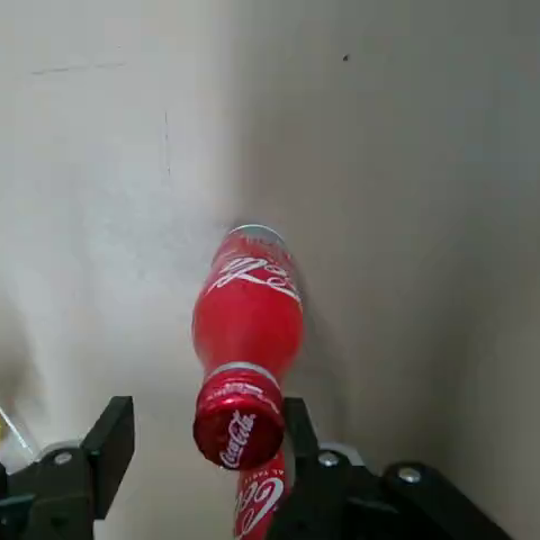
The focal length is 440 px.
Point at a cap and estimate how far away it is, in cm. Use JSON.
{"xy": [239, 426], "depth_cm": 13.1}
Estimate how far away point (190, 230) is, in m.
0.302
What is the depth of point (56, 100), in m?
0.281
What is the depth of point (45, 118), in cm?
28.5
